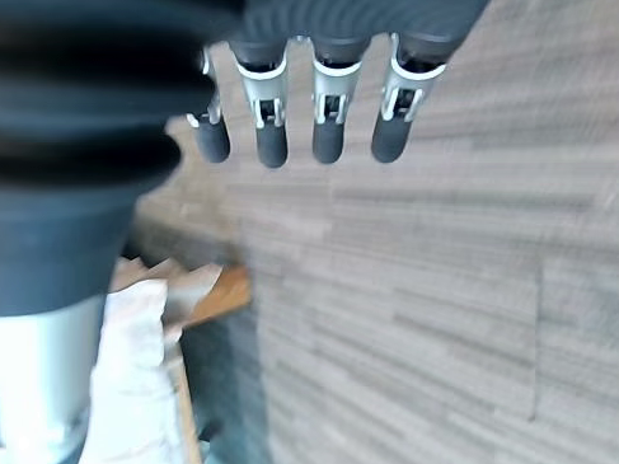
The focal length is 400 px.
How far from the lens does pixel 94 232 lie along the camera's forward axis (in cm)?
9.0

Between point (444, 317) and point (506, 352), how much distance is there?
105 mm

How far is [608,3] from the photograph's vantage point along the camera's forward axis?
1.541ft

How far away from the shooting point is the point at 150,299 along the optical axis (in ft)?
3.12

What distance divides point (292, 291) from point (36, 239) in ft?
3.17

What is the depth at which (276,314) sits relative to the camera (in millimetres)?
1104

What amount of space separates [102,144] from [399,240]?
0.71 m

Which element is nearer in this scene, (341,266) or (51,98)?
(51,98)

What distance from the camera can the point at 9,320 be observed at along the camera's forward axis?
0.11m

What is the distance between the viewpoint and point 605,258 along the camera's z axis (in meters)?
0.54

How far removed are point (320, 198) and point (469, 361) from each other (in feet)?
1.35

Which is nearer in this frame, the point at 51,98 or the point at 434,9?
the point at 51,98

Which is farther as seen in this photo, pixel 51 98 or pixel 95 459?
pixel 95 459

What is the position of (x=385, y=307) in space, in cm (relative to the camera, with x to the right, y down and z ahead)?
(14.9, 14.8, 81.8)

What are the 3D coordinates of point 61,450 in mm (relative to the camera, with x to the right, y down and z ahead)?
(-106, 93, 165)

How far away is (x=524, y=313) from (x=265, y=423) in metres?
0.95

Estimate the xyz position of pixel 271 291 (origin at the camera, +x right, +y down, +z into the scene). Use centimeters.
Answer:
(-10.6, 16.4, 109.7)

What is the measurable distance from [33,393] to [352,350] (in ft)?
2.72

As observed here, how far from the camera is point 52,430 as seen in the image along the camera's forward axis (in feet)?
0.51

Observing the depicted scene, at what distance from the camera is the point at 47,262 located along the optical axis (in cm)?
7.8

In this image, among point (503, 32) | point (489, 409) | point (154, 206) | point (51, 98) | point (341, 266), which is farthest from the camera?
point (154, 206)

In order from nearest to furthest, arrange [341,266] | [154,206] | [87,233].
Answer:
[87,233] → [341,266] → [154,206]

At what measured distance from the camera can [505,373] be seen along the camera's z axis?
2.209 ft
